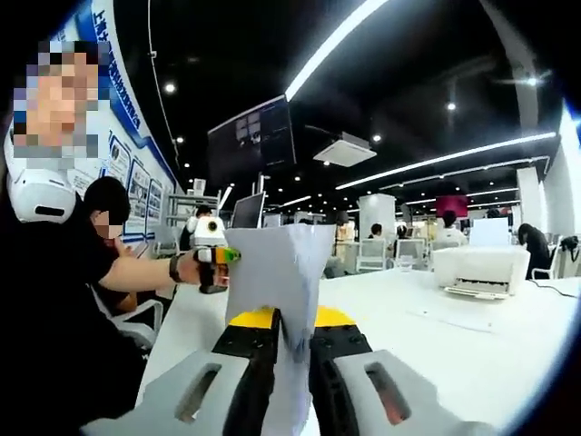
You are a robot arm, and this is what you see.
**Which is the more faraway one, the surface at (131,208) or the surface at (400,322)? Tell me briefly.**
Farther: the surface at (131,208)

**The surface at (273,220) — depth in m? Tell me briefly.**
The camera is 4.32 meters from the surface at (273,220).

**Between the surface at (327,215) and the surface at (221,293), which is further from where the shot was taken? Tell me briefly.**
Probably the surface at (327,215).

**From this vantage point, how far off is the surface at (391,214) in m? Tell me briefly.**
Estimated at 5.70 meters.

**How far does the camera sit from the surface at (396,257) in m? Tell me briefly.**
Roughly 2.52 meters from the viewpoint.

**Straight-line distance, the surface at (221,293) to the surface at (396,257) in m? Tell me briefly.**
Just about 2.68 meters.

